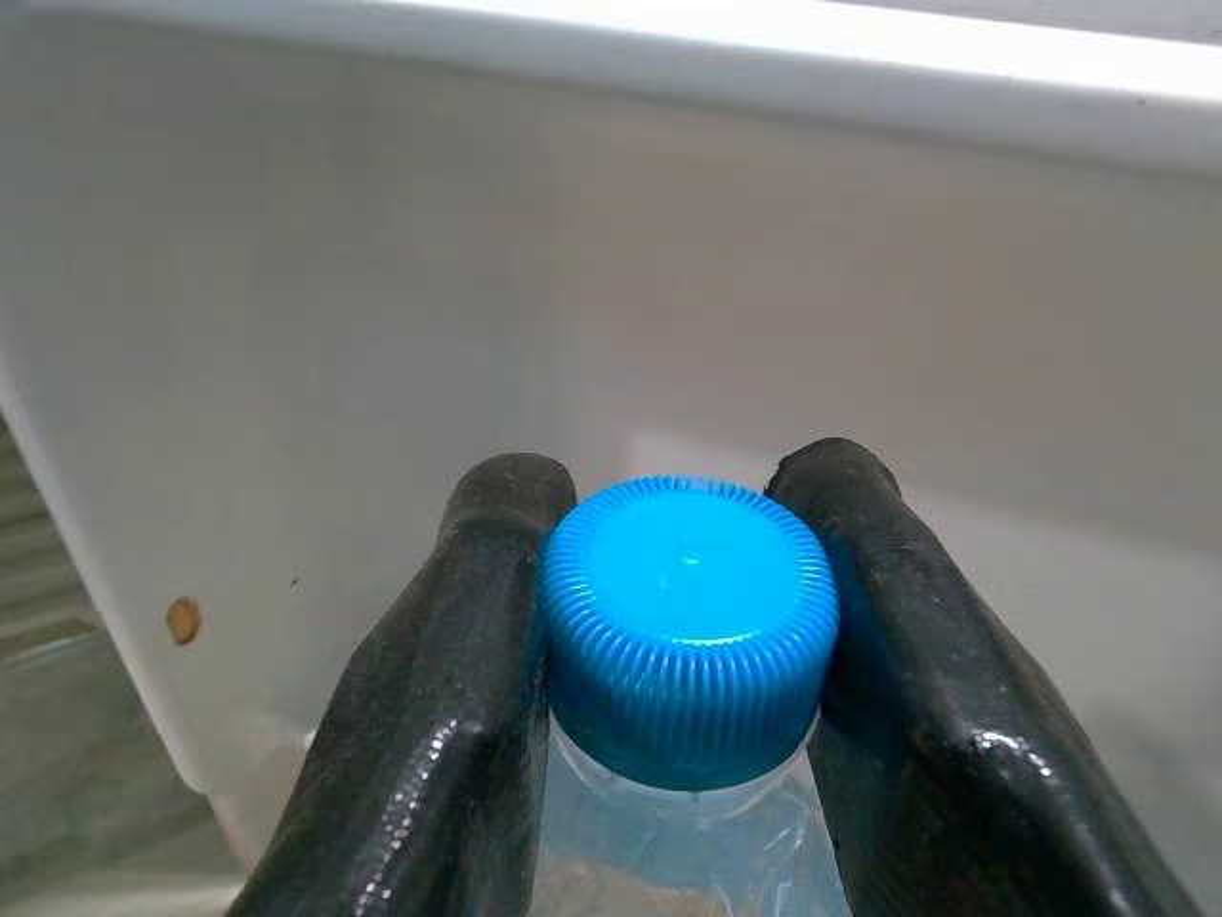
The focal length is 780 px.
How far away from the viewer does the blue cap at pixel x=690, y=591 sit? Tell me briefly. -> It's roughly 7.1 cm from the lens.
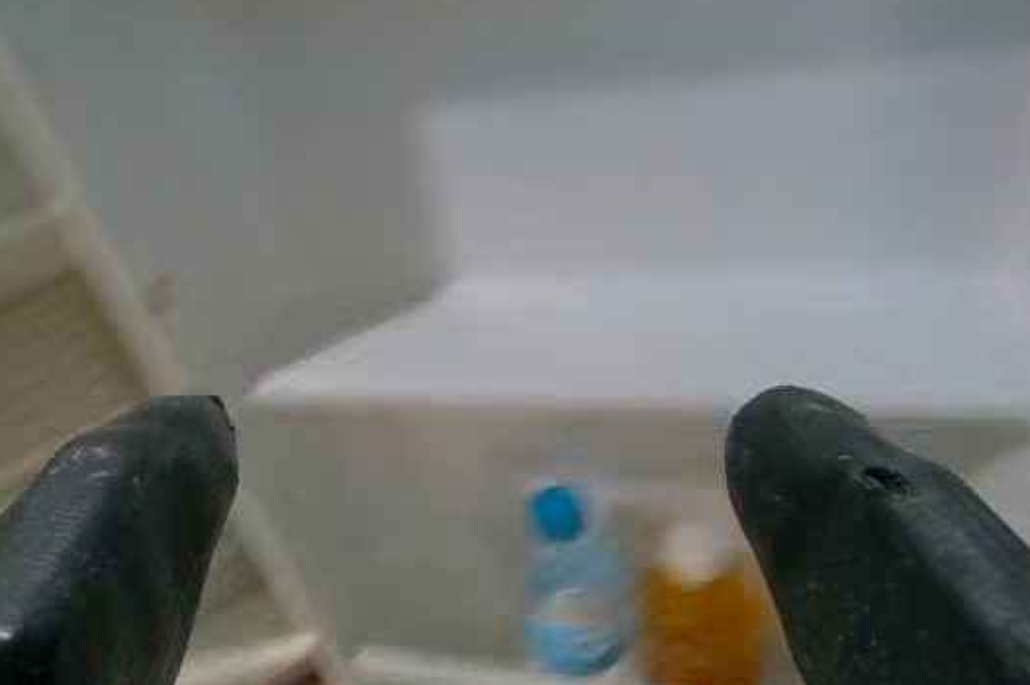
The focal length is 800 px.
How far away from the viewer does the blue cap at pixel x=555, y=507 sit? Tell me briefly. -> It's roughly 41.3 cm from the lens.
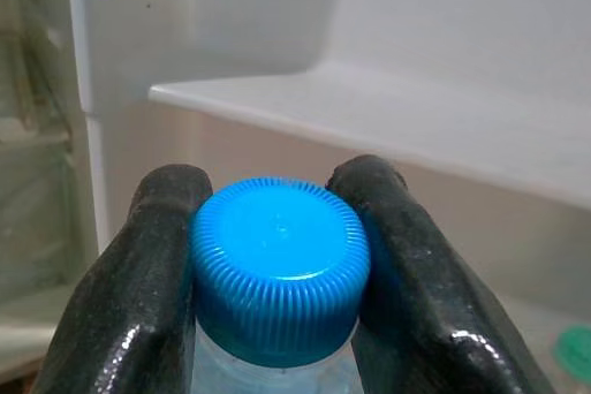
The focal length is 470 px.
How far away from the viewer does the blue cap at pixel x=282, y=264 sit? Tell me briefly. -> It's roughly 7.0 cm from the lens.
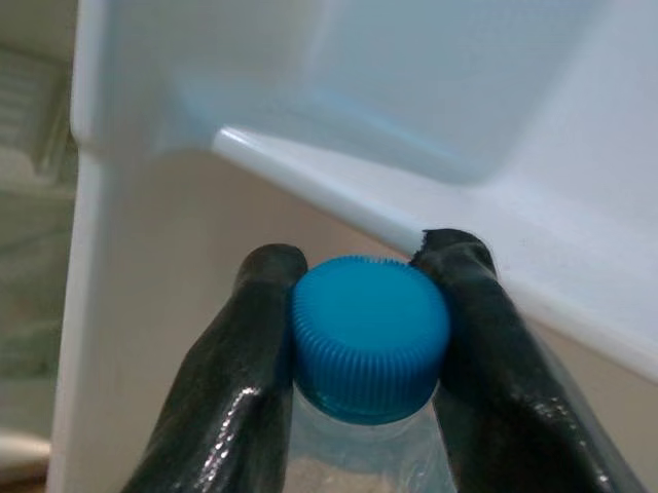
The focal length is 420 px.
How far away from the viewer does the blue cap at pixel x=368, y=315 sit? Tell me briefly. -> It's roughly 7.1 cm from the lens.
